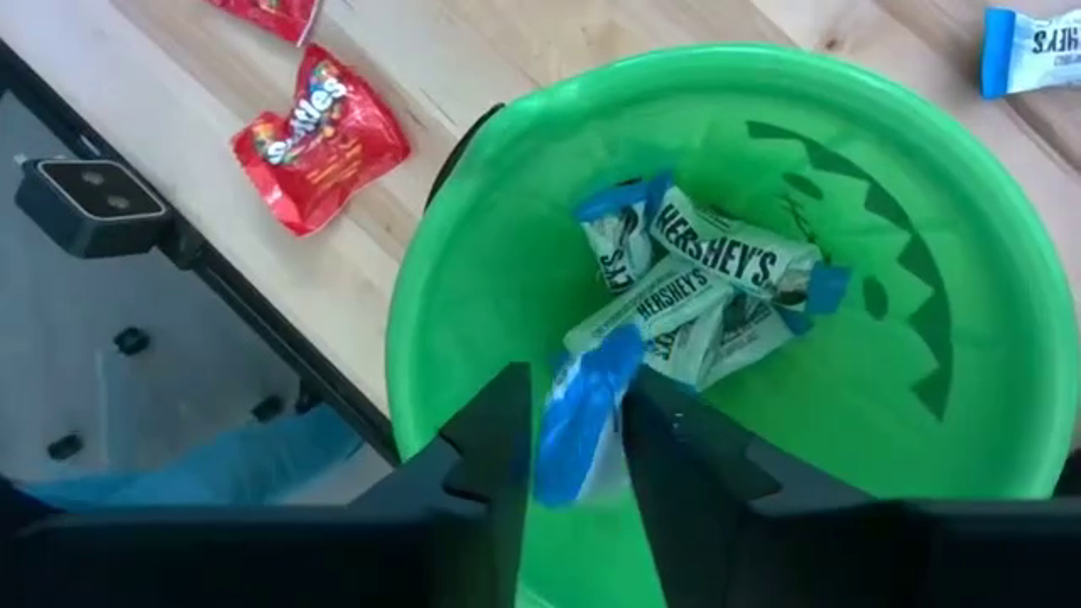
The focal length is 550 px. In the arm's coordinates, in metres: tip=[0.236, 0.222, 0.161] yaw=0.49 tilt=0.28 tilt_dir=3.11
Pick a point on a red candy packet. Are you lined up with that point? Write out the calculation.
Red candy packet: pixel (313, 152)
Going straight down, the gripper lands at: (636, 285)
Error right in the image ≈ -0.164 m
Error up in the image ≈ 0.054 m
Image right, in the arm's axes = (cos(yaw), sin(yaw)) = (cos(0.49), sin(0.49)) = (0.882, 0.471)
Image up, in the arm's axes = (-sin(yaw), cos(yaw)) = (-0.471, 0.882)
Move = error right × image right + error up × image up = -0.164 × (0.882, 0.471) + 0.054 × (-0.471, 0.882) = (-0.170, -0.030) m
Target = tip + move = (0.236, 0.222) + (-0.170, -0.030) = (0.066, 0.192) m
Distance to move = √((-0.170)² + (-0.030)²) = 0.173 m
Lined up (within 0.02 m)? 0.173 ≥ 0.02, so no
